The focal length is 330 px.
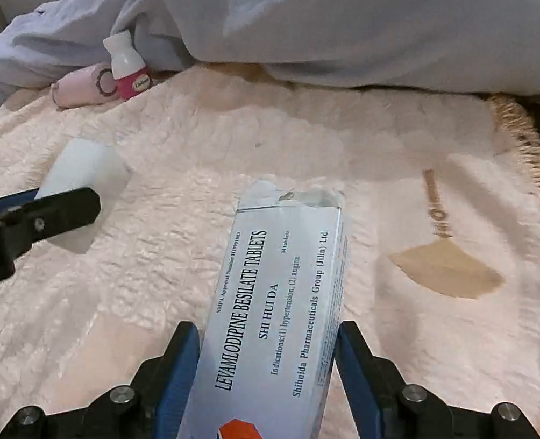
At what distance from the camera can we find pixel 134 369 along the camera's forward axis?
0.183 meters

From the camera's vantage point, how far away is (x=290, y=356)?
0.097m

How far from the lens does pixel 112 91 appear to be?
1.464 ft

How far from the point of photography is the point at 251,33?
27.9 cm

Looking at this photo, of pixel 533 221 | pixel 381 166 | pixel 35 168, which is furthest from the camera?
pixel 35 168

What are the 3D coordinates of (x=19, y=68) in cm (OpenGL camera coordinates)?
(-52.7, 33.6, -50.2)

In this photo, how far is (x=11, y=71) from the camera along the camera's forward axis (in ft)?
1.684

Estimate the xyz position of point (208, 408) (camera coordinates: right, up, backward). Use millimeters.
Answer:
(-21, -63, -97)

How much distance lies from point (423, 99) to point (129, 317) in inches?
11.64

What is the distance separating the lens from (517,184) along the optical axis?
190 millimetres

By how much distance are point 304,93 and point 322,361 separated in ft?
0.933

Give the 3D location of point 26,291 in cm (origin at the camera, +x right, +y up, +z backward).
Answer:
(-22.9, -6.4, -24.5)

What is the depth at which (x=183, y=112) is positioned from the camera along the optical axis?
0.362 m

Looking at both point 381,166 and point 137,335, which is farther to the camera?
point 381,166

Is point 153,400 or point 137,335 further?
point 137,335

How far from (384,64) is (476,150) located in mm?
101

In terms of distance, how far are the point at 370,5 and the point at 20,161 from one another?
1.633ft

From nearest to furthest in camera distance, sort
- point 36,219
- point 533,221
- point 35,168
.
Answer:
point 36,219 → point 533,221 → point 35,168

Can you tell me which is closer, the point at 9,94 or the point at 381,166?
the point at 381,166

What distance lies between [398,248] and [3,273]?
204 millimetres

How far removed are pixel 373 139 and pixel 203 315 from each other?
7.55 inches

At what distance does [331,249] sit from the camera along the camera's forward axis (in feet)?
0.363

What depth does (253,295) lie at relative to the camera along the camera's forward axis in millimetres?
113
